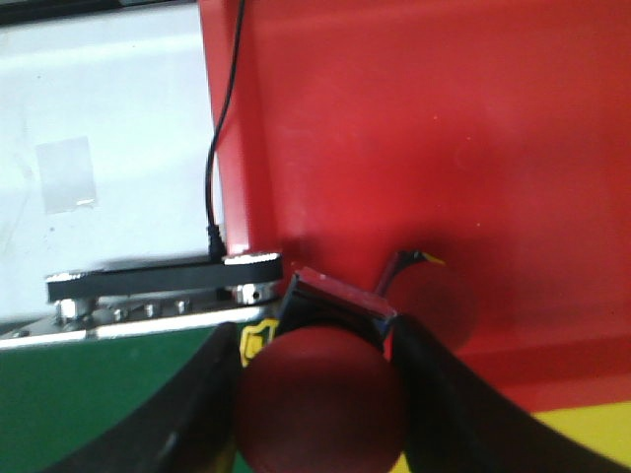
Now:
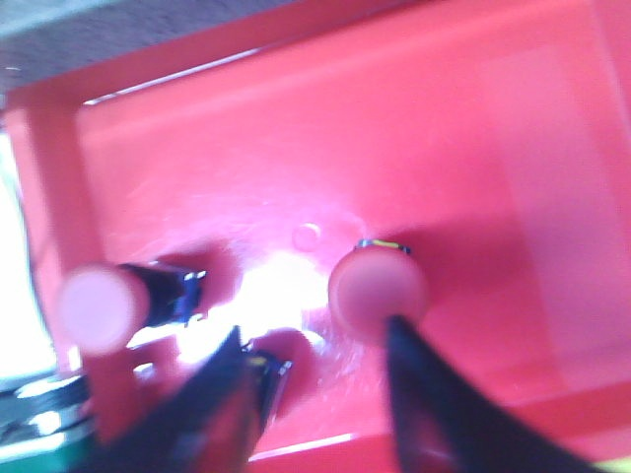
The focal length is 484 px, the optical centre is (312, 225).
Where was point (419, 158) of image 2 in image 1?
[586, 95]
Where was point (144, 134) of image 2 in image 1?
[322, 33]
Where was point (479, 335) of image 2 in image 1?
[614, 262]
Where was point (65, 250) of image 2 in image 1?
[246, 134]
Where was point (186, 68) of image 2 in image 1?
out of view
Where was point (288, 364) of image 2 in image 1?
hidden
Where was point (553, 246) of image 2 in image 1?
out of view
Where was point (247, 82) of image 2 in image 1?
out of view
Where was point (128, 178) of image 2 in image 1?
[301, 75]
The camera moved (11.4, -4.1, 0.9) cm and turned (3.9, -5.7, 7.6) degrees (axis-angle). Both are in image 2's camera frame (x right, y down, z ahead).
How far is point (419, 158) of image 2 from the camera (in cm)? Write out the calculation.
In image 1: (586, 95)
Lens distortion: small
With the camera's turn undone = (586, 95) rotated by (-3.9, 5.7, -7.6) degrees = (629, 83)
Parallax in x = 629 - 419 = 210 px
Pixels from centre = 629 - 312 = 317 px
Depth = (focal length * move right - pixels from centre * move ahead) / parallax = (484 * 11.4 - 317 * 0.9) / 210 = (5517.6 - 285.3) / 210 = 5232.3 / 210 = 24.9 cm
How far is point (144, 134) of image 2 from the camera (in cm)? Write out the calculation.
In image 1: (322, 33)
Lens distortion: small
With the camera's turn undone = (322, 33) rotated by (-3.9, 5.7, -7.6) degrees = (347, 67)
Parallax in x = 347 - 144 = 203 px
Pixels from centre = 347 - 312 = 35 px
Depth = (focal length * move right - pixels from centre * move ahead) / parallax = (484 * 11.4 - 35 * 0.9) / 203 = (5517.6 - 31.5) / 203 = 5486.1 / 203 = 27.0 cm
